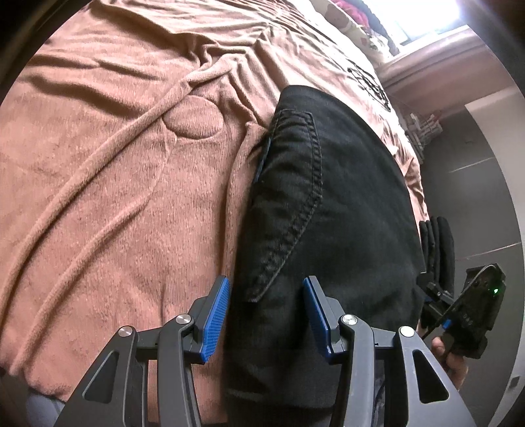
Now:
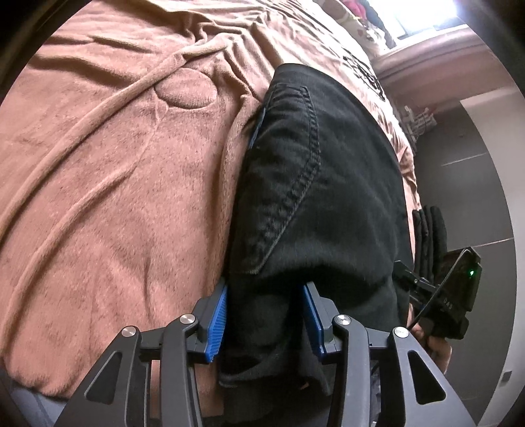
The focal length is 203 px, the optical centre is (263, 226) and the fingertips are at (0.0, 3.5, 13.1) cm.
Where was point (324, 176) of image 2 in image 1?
[325, 208]
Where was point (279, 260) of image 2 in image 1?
[277, 291]
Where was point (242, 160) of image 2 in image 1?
[248, 192]
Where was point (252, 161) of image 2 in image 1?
[257, 195]
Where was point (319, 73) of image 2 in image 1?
[324, 95]
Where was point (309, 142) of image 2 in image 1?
[311, 175]
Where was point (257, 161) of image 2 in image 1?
[262, 196]
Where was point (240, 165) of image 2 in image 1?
[245, 197]
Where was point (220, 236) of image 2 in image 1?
[224, 264]
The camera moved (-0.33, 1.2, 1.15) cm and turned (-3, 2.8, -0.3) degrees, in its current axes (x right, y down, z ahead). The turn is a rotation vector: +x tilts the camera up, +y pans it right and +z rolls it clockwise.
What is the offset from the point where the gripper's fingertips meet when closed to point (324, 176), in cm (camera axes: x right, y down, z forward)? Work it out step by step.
Match in image 1: (325, 208)
Lens distortion: too large to triangulate
Estimated depth ≈ 11.3 cm
Right of the camera ≈ 3.6 cm
Down from the camera ≈ -2.9 cm
Offset = (right, down, depth) − fingertips = (3.6, -2.9, 11.3) − (0.0, 3.5, 13.1) = (3.6, -6.4, -1.8) cm
Between the fingers? no
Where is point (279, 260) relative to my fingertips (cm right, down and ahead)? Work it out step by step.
Match in image 1: (277, 291)
Lens distortion: too large to triangulate
Estimated depth ≈ 9.6 cm
Right of the camera = (x − centre x) × depth ÷ focal length = (279 − 263) × 9.6 ÷ 203 = 0.8 cm
Down from the camera = (y − centre y) × depth ÷ focal length = (260 − 226) × 9.6 ÷ 203 = 1.6 cm
Offset = (right, down, depth) − fingertips = (0.8, 1.6, 9.6) − (0.0, 3.5, 13.1) = (0.8, -1.9, -3.5) cm
Between the fingers? no
